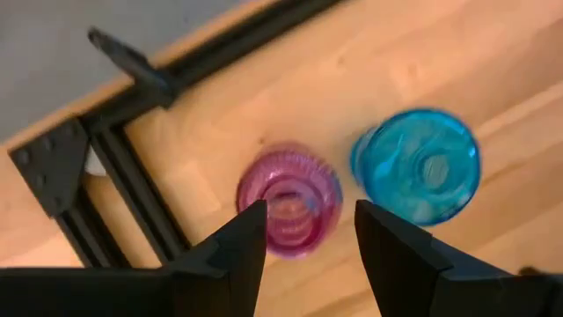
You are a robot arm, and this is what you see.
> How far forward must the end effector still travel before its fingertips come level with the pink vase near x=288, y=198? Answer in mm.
Roughly 25 millimeters ahead of the tips.
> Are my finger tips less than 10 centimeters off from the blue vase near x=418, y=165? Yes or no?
yes
